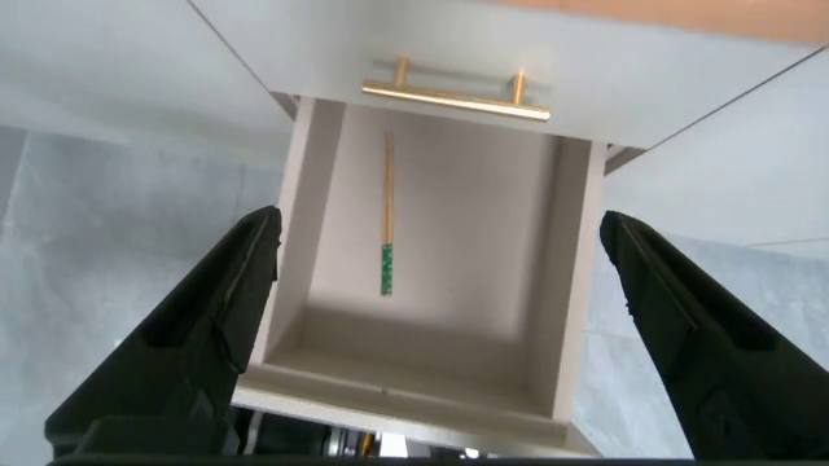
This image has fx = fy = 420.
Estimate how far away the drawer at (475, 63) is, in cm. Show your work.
Physical span ~ 37.9 cm
Edge pixels: (217, 30), (734, 96)
Span in pixels = sqrt((734 - 217)**2 + (96 - 30)**2) = 521 px
Distance from the camera = focal length * physical span / span in pixels = 420 * 37.9 / 521 = 30.6 cm
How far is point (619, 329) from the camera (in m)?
0.906
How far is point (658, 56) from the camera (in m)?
0.268
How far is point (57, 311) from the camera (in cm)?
99.8
